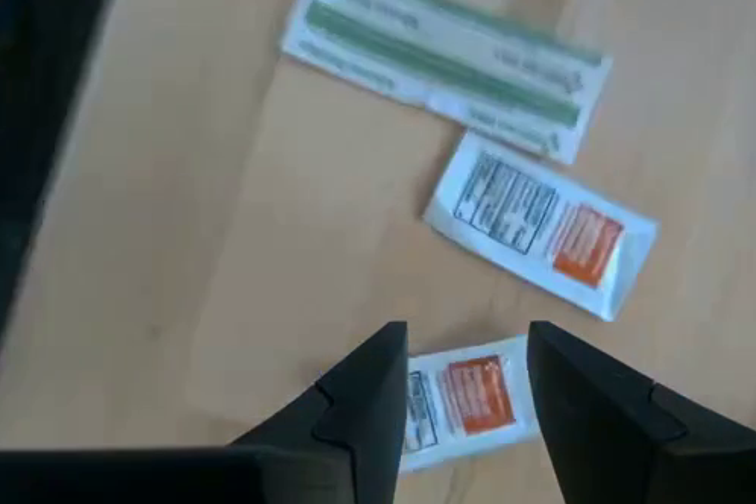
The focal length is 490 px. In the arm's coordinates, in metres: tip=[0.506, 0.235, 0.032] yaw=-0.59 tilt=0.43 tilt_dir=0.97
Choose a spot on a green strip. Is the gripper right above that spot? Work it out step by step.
Green strip: at (439, 63)
Going straight down, the gripper lands at: (467, 328)
Gap right in the picture ≈ -0.008 m
Gap up in the picture ≈ 0.074 m
Picture right, in the arm's axes = (cos(yaw), sin(yaw)) = (cos(-0.59), sin(-0.59)) = (0.831, -0.556)
Picture up, in the arm's axes = (-sin(yaw), cos(yaw)) = (0.556, 0.831)
Move = gap right × picture right + gap up × picture up = -0.008 × (0.831, -0.556) + 0.074 × (0.556, 0.831) = (0.034, 0.066) m
Goal = tip + move = (0.506, 0.235) + (0.034, 0.066) = (0.540, 0.301) m
Length of the move = √(0.034² + 0.066²) = 0.074 m
Lined up (within 0.02 m)? 0.074 ≥ 0.02, so no
